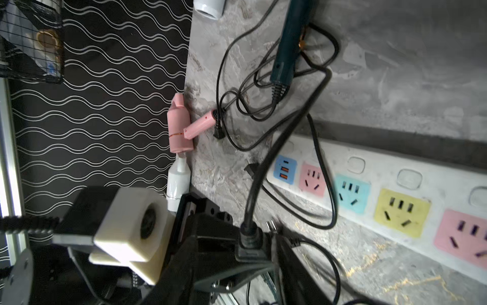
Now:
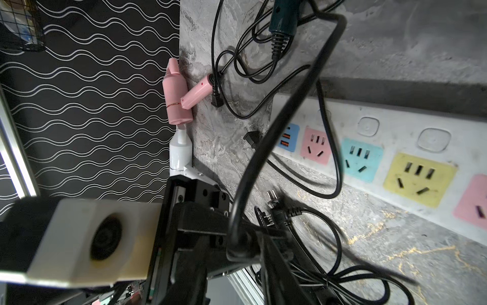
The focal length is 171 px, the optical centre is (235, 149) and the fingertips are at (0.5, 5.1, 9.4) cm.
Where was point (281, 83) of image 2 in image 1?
[280, 122]
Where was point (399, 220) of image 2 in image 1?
[390, 251]
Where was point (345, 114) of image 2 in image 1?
[336, 153]
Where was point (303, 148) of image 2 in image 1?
[300, 181]
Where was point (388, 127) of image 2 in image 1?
[372, 166]
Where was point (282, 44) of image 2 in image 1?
[281, 92]
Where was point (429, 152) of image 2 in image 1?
[407, 189]
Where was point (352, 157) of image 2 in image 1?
[345, 191]
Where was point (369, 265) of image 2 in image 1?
[367, 299]
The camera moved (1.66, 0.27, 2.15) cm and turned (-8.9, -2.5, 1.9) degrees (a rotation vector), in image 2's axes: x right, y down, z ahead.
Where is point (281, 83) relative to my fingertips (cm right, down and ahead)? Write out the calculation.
In image 1: (280, 122)
Lens distortion: small
With the camera's turn undone = (280, 122) rotated by (8.9, 2.5, -1.9) degrees = (289, 92)
Parallax in y = 92 - 83 = 9 px, too small to triangulate
Estimated depth ≈ 24.6 cm
Right of the camera ≈ 6.7 cm
Down from the camera ≈ -8.8 cm
From the fingertips = (right, down, depth) - fingertips = (6.7, -8.8, 24.6) - (0.5, 5.1, 9.4) = (6.2, -13.9, 15.2) cm
If I closed now, would that point be between the fingertips? no
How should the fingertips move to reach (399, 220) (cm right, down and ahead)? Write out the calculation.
In image 1: (390, 251)
Lens distortion: small
With the camera's turn undone = (390, 251) rotated by (8.9, 2.5, -1.9) degrees = (395, 216)
Parallax in x = 395 - 399 = -4 px, too small to triangulate
Estimated depth ≈ 17.3 cm
Right of the camera ≈ 16.7 cm
Down from the camera ≈ 6.7 cm
From the fingertips = (right, down, depth) - fingertips = (16.7, 6.7, 17.3) - (0.5, 5.1, 9.4) = (16.2, 1.6, 7.9) cm
If I closed now, would that point be between the fingertips? no
